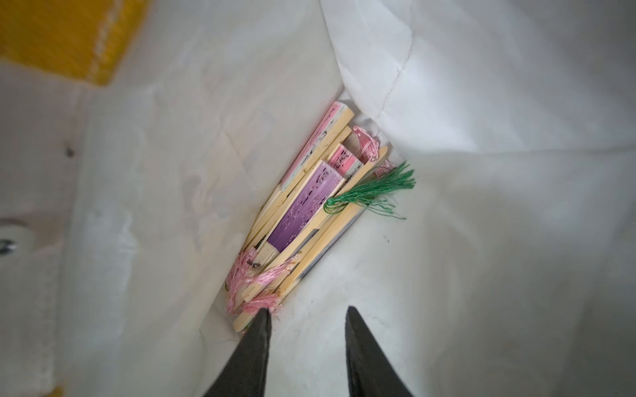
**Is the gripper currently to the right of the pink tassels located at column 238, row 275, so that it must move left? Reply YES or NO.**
YES.

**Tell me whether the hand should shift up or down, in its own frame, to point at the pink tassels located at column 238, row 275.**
Down.

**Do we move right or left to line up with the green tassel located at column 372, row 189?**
Right.

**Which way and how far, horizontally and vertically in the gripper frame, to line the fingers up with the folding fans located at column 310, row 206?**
0.002 metres left; 0.026 metres down.

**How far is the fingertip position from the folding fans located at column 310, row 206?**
0.146 metres.

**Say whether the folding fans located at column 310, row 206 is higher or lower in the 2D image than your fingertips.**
Higher.

